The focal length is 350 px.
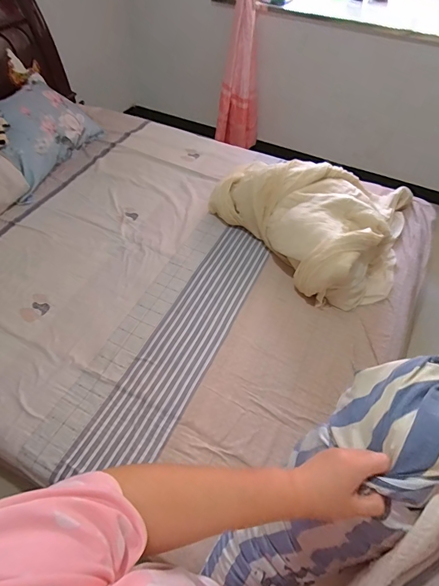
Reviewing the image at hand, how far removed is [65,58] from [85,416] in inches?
73.08

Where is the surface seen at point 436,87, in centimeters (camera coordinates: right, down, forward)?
(125.9, -119.0, 202.6)

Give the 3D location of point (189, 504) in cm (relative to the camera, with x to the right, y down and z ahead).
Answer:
(-3.3, 23.6, 39.1)

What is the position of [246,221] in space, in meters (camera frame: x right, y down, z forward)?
(0.114, -0.299, 1.461)

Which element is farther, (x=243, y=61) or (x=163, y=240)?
(x=243, y=61)

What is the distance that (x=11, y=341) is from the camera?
122.2cm

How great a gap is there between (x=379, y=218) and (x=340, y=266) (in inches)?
11.35

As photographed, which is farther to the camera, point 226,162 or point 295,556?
point 226,162

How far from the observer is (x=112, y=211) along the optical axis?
5.313 ft

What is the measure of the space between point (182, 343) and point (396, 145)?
2.074 m

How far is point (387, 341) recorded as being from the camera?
1.196 metres

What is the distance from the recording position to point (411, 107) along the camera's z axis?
2.165 metres

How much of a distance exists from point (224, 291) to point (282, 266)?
0.263m

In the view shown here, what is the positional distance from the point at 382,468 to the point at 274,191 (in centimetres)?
113.9

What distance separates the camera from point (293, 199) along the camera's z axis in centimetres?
135.8

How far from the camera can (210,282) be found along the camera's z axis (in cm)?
137.9

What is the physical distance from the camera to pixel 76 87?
200.8cm

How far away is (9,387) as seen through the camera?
1.105 meters

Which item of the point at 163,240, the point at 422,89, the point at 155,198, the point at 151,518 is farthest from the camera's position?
the point at 422,89

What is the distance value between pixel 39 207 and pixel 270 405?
130.1 cm

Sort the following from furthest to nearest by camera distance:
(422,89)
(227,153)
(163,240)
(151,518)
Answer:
(422,89), (227,153), (163,240), (151,518)

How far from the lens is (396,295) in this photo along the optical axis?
136.1 centimetres

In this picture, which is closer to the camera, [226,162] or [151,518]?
[151,518]
